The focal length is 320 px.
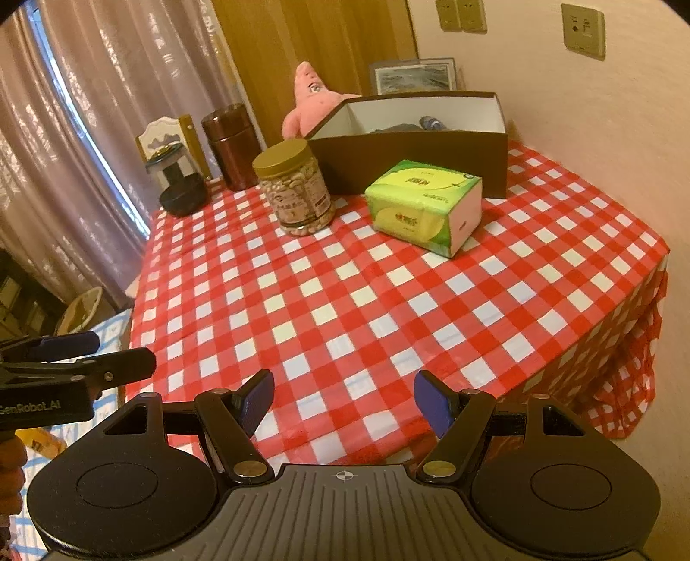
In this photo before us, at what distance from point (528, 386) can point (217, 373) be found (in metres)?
0.362

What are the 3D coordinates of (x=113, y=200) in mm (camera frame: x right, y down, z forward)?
(-1261, -533, 1368)

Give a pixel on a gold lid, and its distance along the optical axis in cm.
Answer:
(282, 157), 43.9 cm

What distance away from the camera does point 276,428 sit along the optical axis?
309mm

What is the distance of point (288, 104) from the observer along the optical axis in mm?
737

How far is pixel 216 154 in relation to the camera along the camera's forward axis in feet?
2.104

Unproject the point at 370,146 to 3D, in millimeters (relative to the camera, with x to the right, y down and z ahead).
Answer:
(41, -241, 474)

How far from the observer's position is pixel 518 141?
585 mm

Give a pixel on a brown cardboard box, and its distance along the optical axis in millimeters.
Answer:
(414,158), 465 millimeters

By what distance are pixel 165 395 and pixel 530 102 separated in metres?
0.819

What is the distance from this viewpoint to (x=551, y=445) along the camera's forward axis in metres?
0.062

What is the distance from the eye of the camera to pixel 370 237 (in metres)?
0.474

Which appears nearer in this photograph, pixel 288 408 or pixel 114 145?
pixel 288 408

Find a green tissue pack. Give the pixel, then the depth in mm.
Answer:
(425, 203), 367 mm

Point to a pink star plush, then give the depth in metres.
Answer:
(313, 104), 0.650 metres

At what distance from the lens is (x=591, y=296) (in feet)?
1.017

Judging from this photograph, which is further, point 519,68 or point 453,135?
point 519,68

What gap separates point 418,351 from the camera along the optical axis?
0.334 metres

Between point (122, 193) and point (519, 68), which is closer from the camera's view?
point (519, 68)

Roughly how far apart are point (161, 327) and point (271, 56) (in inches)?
26.99

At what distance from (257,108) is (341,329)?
2.195ft
